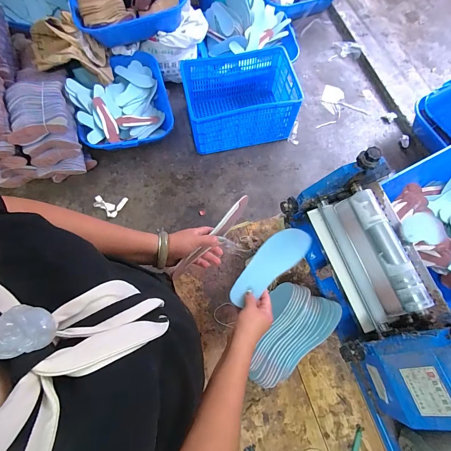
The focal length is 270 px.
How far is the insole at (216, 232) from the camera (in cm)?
55.4
